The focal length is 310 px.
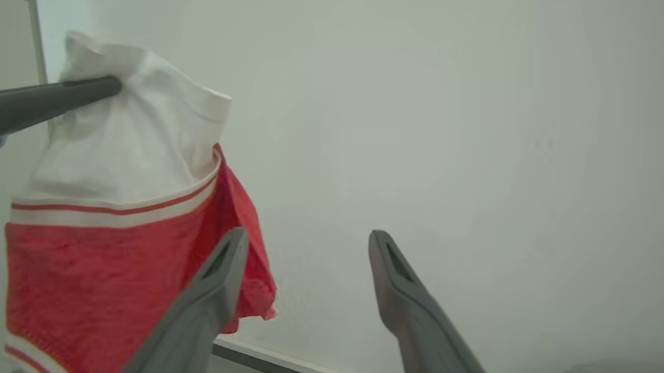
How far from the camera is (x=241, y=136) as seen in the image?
656 millimetres

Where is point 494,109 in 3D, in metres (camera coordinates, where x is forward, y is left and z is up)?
(0.494, -0.243, 0.117)

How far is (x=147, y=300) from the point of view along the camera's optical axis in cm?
19.7

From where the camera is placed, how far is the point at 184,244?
8.19 inches

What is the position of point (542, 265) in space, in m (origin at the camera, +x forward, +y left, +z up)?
(0.503, -0.338, -0.127)

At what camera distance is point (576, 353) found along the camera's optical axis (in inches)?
19.86

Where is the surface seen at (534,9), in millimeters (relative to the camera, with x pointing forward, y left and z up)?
(457, -278, 244)

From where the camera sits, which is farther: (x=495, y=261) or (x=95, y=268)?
(x=495, y=261)

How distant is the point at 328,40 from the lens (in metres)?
0.56

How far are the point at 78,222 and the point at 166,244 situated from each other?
52mm

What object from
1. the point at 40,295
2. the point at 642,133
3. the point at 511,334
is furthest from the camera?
the point at 511,334

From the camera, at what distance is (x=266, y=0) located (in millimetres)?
586

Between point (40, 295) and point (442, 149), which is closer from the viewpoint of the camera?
point (40, 295)

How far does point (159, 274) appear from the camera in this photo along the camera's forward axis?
201 mm

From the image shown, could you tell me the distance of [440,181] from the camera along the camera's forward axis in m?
0.54

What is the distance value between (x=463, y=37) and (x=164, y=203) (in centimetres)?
48.5

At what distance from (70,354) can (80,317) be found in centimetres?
2.6

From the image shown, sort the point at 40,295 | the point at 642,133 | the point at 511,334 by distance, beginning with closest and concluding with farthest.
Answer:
the point at 40,295
the point at 642,133
the point at 511,334

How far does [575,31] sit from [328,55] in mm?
358

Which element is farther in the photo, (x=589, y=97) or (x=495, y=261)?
(x=495, y=261)

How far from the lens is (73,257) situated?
17.5cm

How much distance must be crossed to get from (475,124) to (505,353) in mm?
410

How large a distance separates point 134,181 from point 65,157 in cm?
4.2
